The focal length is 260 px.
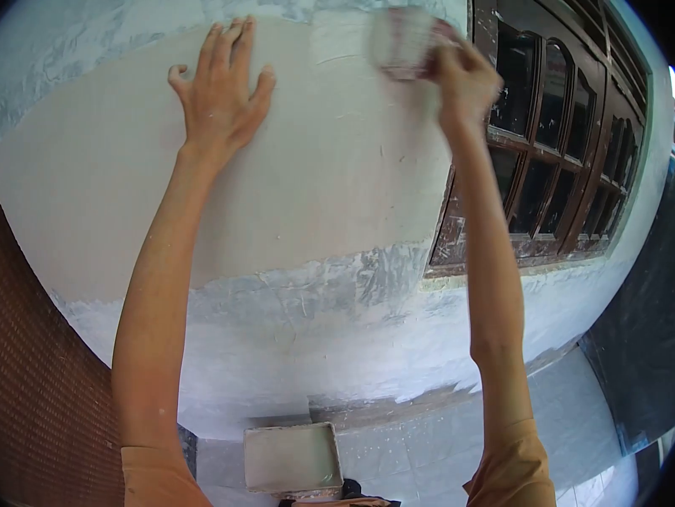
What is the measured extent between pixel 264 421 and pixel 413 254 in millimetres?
975

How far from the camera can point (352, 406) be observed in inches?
35.33

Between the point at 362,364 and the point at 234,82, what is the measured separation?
68.1 centimetres

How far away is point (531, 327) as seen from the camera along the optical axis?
31.17 inches

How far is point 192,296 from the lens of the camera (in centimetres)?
41.1

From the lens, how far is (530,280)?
0.561m

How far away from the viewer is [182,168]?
0.642 feet

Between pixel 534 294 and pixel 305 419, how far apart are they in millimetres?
977

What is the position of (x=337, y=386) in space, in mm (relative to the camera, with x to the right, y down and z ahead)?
(4, 417, 740)

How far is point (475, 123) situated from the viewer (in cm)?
20.4

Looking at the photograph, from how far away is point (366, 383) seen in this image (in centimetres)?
75.6

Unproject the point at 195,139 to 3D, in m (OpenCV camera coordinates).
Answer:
(-0.132, -0.109, 0.201)

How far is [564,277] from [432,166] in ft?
2.330

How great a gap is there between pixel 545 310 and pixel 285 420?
1.143 metres

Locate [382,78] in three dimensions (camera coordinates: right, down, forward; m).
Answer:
(0.057, -0.211, 0.258)

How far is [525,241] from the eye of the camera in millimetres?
518

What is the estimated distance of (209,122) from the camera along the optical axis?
0.203 m
